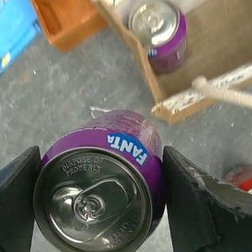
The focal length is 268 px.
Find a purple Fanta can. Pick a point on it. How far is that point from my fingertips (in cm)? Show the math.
Where the fingertips would meet: at (102, 152), depth ≈ 14.9 cm
Purple Fanta can: at (109, 180), depth ≈ 11.2 cm
Ahead = object depth - fingertip depth = 11.2 - 14.9 = -3.7 cm
Right of the fingertips ≈ 0.4 cm
Down from the fingertips ≈ 0.7 cm
Straight-line distance = sqrt(ahead^2 + right^2 + down^2) = sqrt((-3.7)^2 + 0.4^2 + 0.7^2) = 3.8 cm
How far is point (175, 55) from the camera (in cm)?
30.8
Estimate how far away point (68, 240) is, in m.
0.119
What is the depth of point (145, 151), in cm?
12.0
